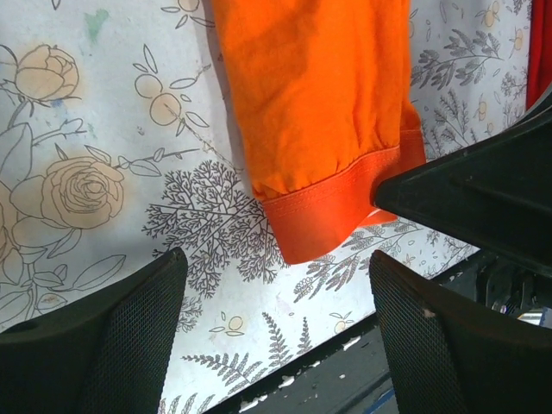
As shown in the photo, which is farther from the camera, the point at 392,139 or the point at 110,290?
the point at 392,139

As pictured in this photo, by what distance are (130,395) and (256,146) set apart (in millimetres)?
96

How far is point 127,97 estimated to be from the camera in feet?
0.45

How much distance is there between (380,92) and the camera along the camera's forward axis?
0.17 m

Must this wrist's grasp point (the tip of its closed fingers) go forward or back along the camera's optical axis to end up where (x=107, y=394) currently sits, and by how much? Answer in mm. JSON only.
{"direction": "back", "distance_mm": 66}

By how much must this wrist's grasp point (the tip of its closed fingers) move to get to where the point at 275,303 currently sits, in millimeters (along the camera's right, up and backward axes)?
(-2, -29, -40)

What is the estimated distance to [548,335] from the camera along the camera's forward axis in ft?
0.22

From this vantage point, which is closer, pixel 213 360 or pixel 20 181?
pixel 20 181

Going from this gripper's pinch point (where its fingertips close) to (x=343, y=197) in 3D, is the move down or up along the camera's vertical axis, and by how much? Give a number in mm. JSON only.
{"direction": "up", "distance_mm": 25}

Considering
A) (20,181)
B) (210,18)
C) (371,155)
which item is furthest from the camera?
(371,155)

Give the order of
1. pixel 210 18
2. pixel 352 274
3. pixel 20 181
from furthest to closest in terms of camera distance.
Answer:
1. pixel 352 274
2. pixel 210 18
3. pixel 20 181

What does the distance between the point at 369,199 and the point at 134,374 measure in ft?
0.42

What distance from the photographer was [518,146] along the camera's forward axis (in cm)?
15.4

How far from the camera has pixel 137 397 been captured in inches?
3.93

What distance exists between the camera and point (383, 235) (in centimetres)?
22.8

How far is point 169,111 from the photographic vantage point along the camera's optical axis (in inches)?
5.69

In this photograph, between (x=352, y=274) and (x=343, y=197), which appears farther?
(x=352, y=274)

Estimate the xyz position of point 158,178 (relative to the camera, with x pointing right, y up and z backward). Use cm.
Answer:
(-4.6, 1.1, -14.6)

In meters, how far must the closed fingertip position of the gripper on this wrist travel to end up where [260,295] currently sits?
0.04

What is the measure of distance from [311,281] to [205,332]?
63 millimetres

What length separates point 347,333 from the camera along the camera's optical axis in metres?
0.23

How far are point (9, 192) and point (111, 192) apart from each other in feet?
0.10

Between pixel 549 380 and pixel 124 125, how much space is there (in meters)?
0.14

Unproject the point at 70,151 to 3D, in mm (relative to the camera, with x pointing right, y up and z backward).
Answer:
(-70, 19, -128)

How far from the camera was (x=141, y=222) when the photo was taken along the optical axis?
0.15 meters

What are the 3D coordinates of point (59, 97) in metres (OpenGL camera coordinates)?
(-0.072, 0.036, -0.124)

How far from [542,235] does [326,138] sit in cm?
9.8
